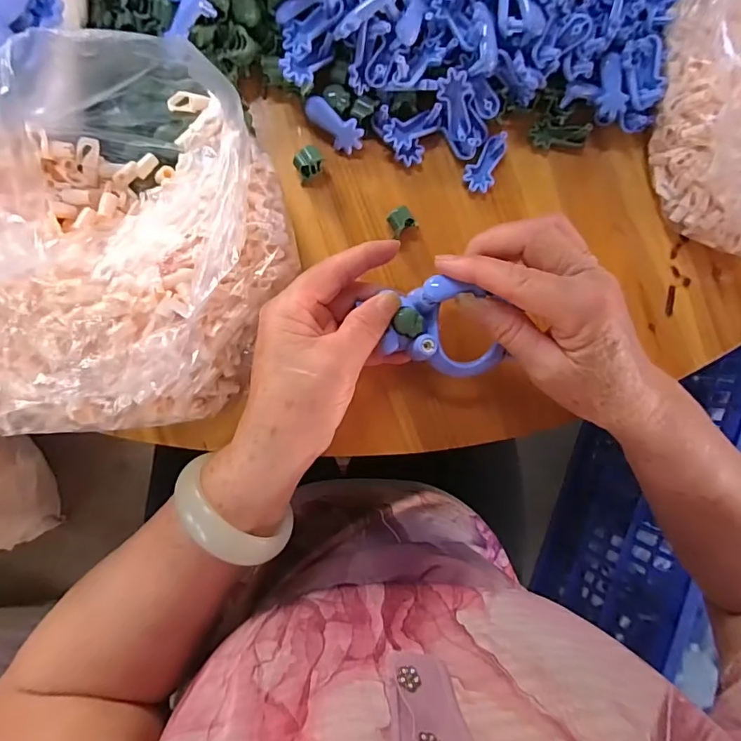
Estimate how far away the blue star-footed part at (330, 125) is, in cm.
30.3
